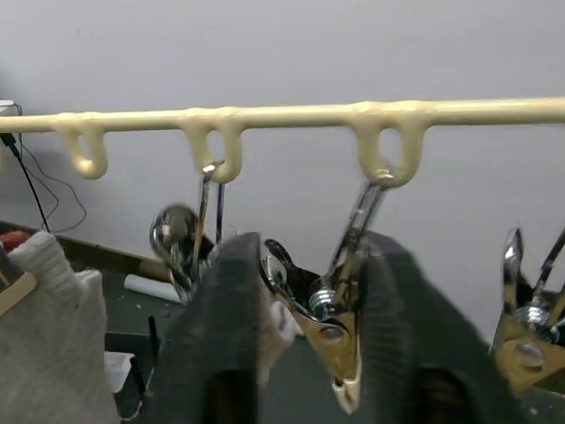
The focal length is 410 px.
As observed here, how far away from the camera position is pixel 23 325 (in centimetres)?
16.4

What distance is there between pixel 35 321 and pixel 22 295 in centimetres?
1.7

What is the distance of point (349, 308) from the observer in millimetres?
96

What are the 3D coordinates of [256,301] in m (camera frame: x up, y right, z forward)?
(-0.016, -0.005, 0.071)

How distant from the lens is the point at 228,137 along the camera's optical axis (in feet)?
0.353

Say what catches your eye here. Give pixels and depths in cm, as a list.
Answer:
- metal clip (336, 337): 9.8 cm

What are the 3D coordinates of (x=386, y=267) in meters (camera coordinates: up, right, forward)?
(-0.011, 0.021, 0.081)

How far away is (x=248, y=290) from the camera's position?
7.3cm

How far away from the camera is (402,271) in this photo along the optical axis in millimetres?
81

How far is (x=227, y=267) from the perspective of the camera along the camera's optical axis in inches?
3.11

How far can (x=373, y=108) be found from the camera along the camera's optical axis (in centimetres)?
9.0

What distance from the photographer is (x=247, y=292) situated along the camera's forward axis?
7.3cm
